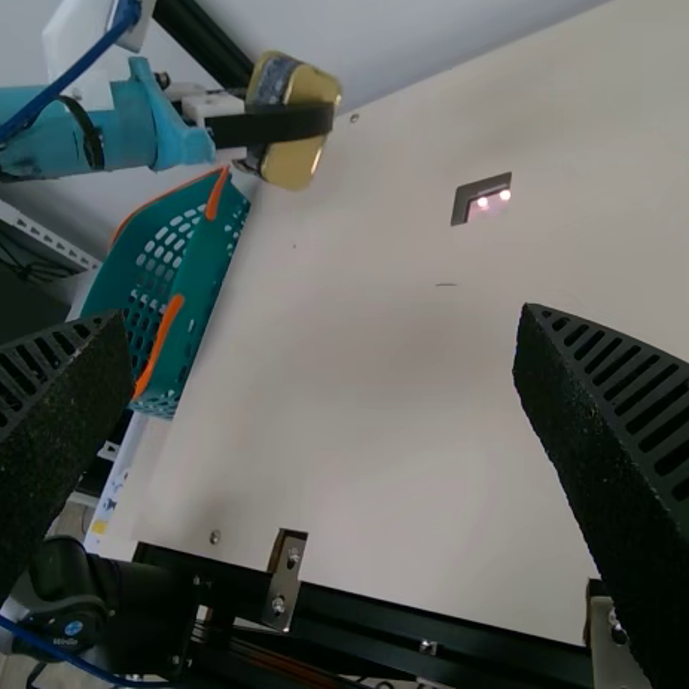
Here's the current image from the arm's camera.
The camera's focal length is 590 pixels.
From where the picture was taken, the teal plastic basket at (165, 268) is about 100.7 centimetres away.
